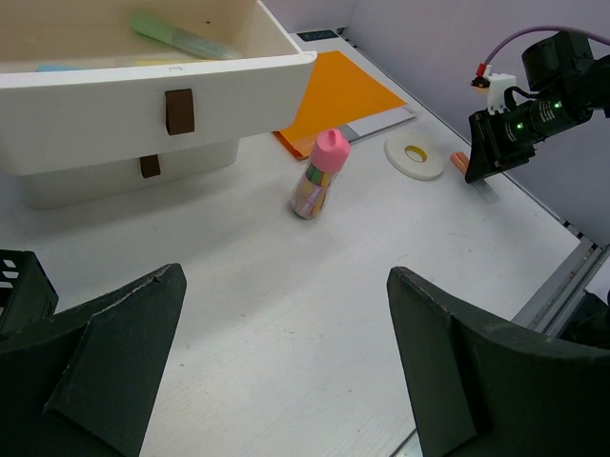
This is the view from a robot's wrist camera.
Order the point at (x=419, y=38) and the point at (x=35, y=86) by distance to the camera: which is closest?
the point at (x=35, y=86)

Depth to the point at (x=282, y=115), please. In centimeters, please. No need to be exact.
~37 centimeters

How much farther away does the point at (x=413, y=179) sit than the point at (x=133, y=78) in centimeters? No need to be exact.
~38 centimeters

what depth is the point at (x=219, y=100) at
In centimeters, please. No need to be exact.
~31 centimeters

